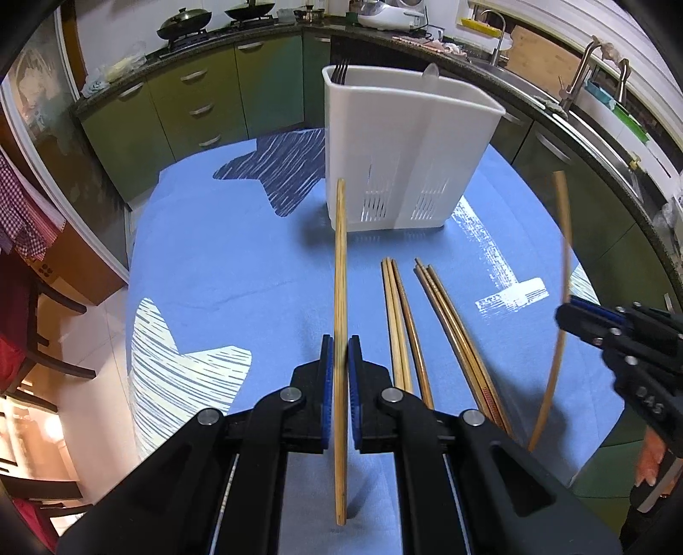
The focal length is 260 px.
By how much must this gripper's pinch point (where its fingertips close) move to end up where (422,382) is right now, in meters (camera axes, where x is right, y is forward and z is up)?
(0.070, 0.070, -0.051)

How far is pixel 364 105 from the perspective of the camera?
14.5 cm

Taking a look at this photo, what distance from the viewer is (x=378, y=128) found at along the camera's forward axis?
0.539ft

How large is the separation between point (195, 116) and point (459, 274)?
1511mm

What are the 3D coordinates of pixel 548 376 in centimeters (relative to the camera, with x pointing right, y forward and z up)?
(22.5, 20.2, -10.4)

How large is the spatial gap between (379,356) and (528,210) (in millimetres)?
331

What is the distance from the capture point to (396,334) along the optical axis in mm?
220

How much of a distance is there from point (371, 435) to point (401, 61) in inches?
43.31

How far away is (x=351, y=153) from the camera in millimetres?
184

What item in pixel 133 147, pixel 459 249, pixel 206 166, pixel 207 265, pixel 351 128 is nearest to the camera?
pixel 351 128

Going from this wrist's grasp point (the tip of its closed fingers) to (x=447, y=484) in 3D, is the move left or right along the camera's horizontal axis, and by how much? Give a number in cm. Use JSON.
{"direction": "right", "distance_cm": 2.5}

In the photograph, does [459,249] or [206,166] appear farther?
[206,166]

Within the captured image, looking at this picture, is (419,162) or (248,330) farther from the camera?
(248,330)

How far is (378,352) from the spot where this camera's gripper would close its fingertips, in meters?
0.095

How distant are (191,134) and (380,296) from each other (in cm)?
151.3

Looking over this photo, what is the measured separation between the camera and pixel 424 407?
0.071 meters

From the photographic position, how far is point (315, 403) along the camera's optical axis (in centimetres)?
7.7

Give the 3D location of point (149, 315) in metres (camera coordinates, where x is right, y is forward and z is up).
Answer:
(-0.196, 0.218, -0.037)

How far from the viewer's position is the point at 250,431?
61 millimetres

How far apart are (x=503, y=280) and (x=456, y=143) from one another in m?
0.165

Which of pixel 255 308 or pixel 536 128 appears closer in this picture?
pixel 255 308

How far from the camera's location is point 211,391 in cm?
19.0

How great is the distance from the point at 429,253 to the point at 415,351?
109mm

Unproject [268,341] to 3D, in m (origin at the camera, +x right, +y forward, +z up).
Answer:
(-0.061, 0.215, -0.053)

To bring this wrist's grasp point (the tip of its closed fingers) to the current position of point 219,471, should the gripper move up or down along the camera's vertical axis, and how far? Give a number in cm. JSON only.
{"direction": "down", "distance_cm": 1.8}

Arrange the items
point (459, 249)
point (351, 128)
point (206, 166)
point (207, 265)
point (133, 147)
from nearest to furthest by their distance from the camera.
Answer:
1. point (351, 128)
2. point (207, 265)
3. point (459, 249)
4. point (206, 166)
5. point (133, 147)

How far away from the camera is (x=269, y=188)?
0.306 meters
